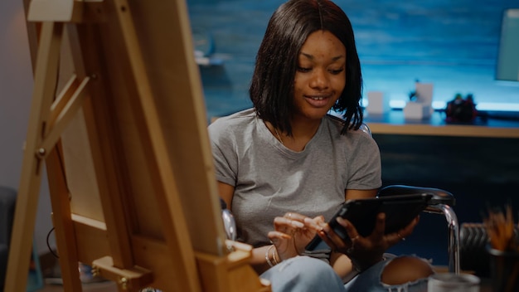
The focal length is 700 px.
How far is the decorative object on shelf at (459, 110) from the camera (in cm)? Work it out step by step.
Edge pixels: (445, 111), (477, 111)
Physical size: about 16.5 cm
Size in the image = 477 - 445 = 32 px
Distance from the camera = focal length * physical size / size in the image = 700 * 16.5 / 32 = 360.9 cm
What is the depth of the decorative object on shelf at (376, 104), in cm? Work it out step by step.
Edge pixels: (378, 91), (378, 115)
Physical size: about 13.3 cm
Size in the image = 115 - 91 = 24 px
Distance from the camera = focal length * physical size / size in the image = 700 * 13.3 / 24 = 387.9 cm
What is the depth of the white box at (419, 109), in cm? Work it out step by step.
Edge pixels: (403, 110), (431, 111)
Physical size: about 15.1 cm
Size in the image = sqrt((431 - 403)^2 + (111 - 110)^2) = 28 px
Distance from the camera = focal length * physical size / size in the image = 700 * 15.1 / 28 = 377.5 cm
